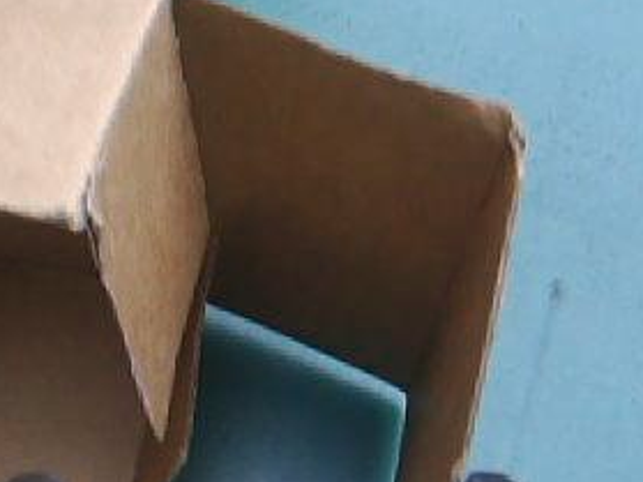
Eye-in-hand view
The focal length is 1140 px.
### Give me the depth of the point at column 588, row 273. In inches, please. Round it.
approximately 20 in

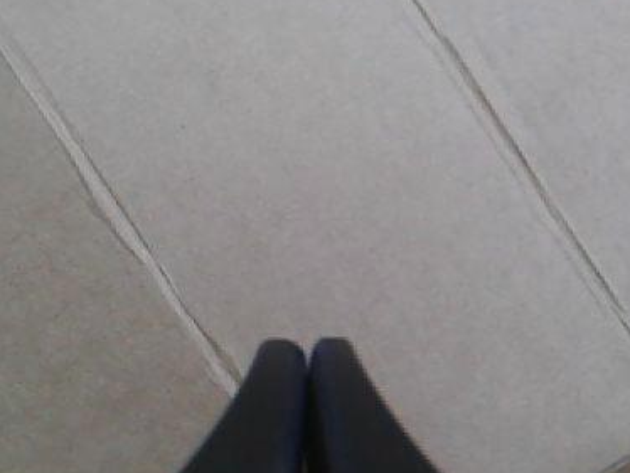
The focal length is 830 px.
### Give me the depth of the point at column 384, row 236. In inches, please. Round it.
approximately 9 in

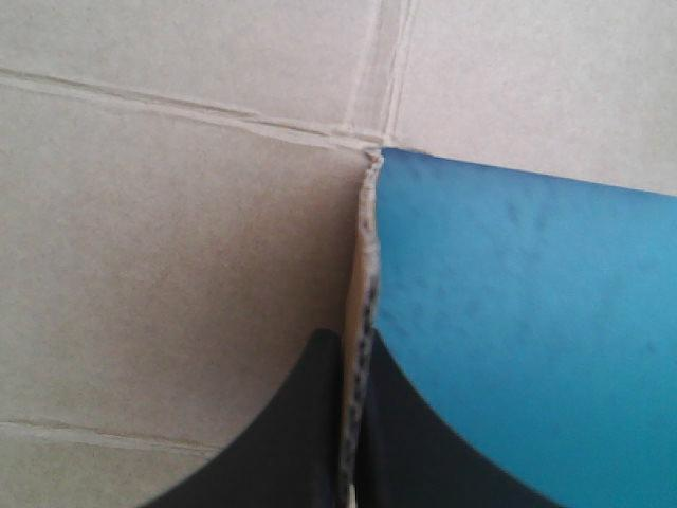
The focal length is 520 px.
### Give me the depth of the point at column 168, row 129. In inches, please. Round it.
approximately 6 in

